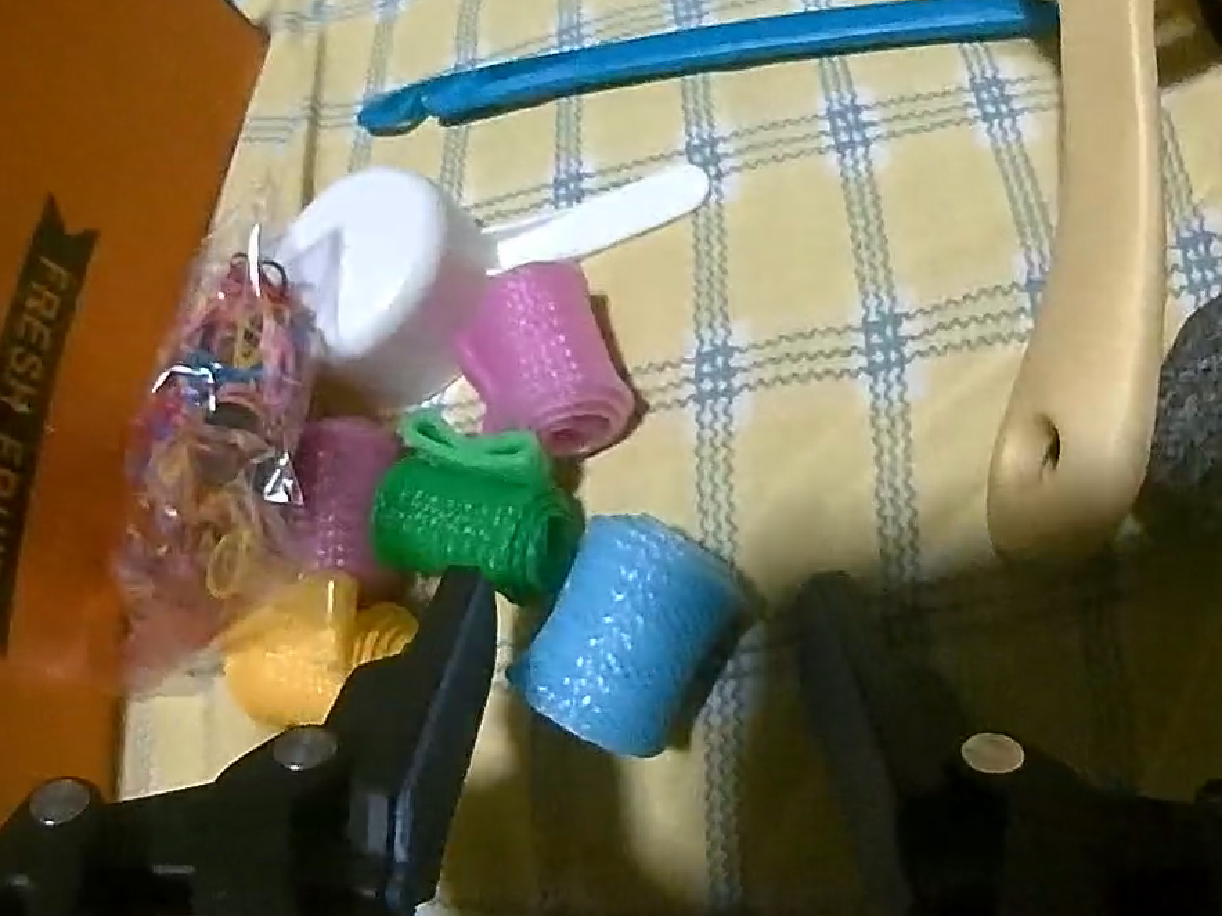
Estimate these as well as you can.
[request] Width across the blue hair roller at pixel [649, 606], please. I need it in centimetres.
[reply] 2.3 centimetres
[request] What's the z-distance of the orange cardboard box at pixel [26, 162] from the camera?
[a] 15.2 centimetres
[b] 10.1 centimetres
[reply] [a] 15.2 centimetres
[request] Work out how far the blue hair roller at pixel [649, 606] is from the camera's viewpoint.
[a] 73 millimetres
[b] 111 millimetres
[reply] [b] 111 millimetres
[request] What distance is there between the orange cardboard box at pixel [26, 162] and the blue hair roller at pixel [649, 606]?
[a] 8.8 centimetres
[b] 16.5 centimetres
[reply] [b] 16.5 centimetres
